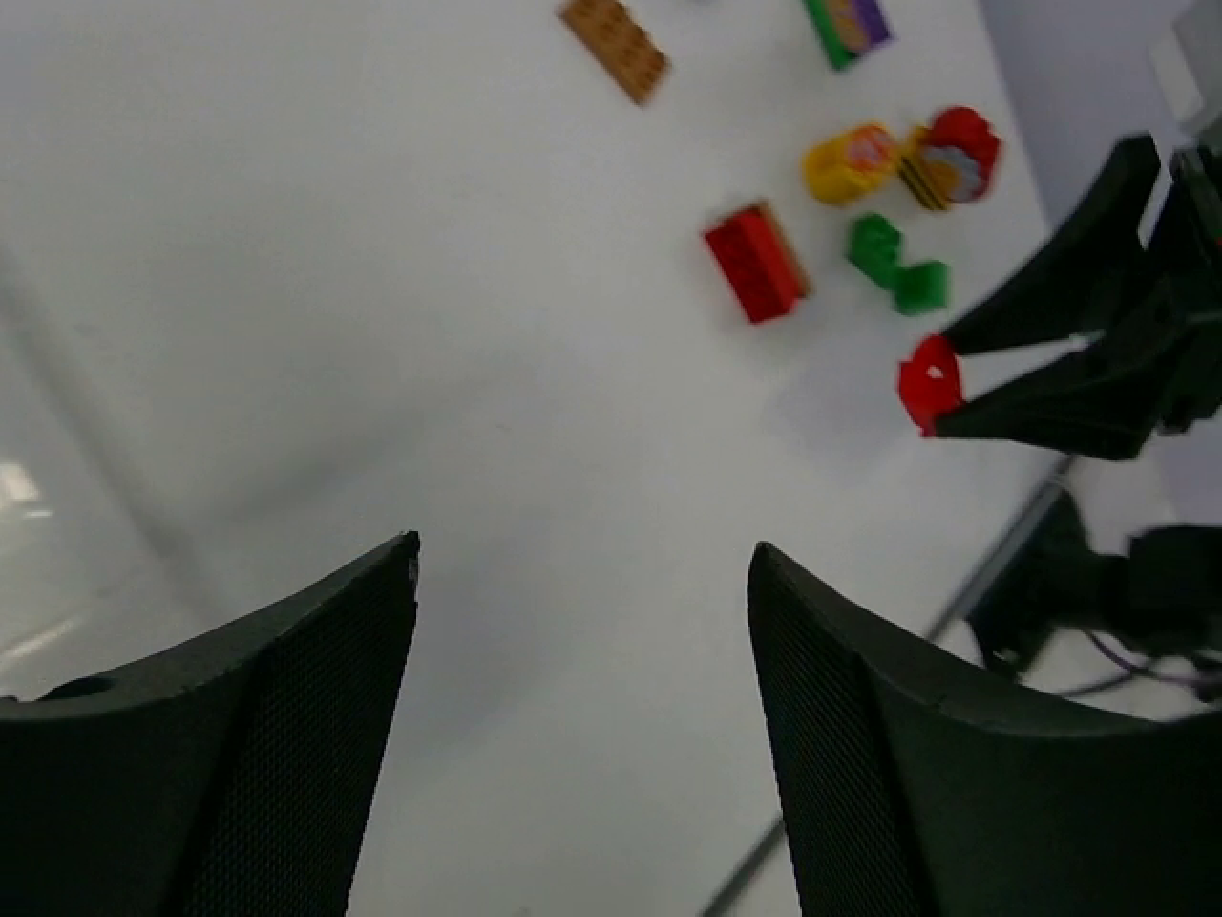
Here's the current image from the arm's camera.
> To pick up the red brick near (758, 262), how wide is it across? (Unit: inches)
About 1.6 inches.
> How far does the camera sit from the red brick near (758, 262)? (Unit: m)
About 0.419 metres.
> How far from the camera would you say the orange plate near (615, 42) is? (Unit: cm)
About 39.6 centimetres.
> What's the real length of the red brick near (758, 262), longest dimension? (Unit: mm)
About 64 millimetres.
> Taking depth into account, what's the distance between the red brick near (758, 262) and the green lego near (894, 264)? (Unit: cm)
About 15.0 centimetres.
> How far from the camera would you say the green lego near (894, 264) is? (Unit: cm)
About 51.5 centimetres.
